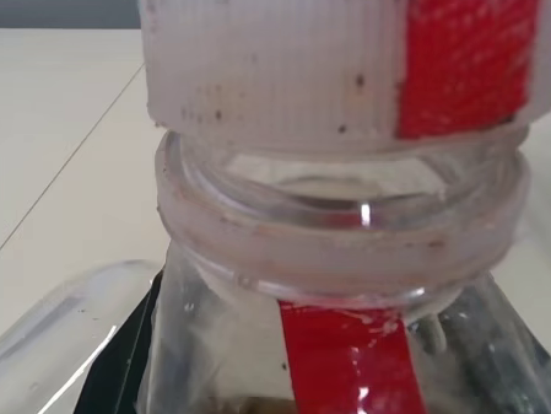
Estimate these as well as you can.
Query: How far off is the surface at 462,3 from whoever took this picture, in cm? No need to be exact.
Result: 10
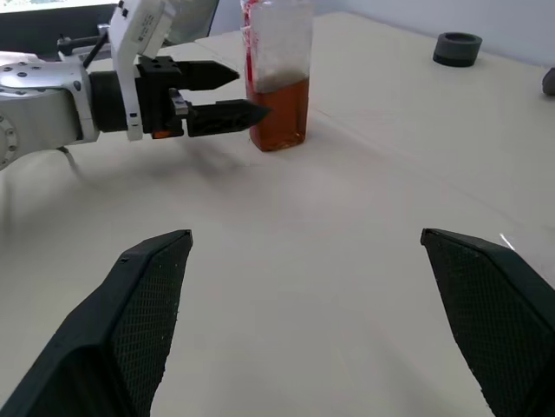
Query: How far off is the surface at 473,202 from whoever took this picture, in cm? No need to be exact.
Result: 29
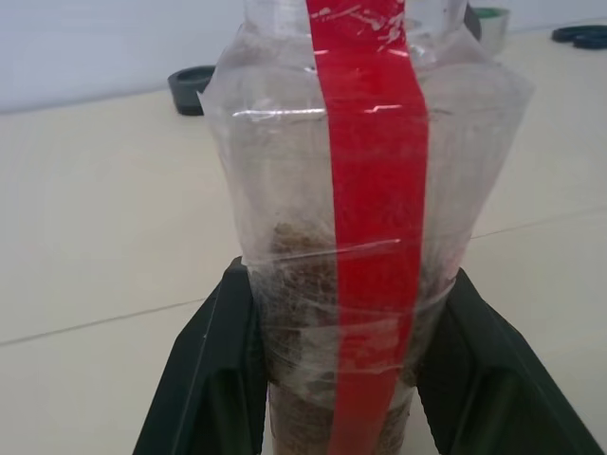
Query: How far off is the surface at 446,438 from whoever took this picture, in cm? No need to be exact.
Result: 6
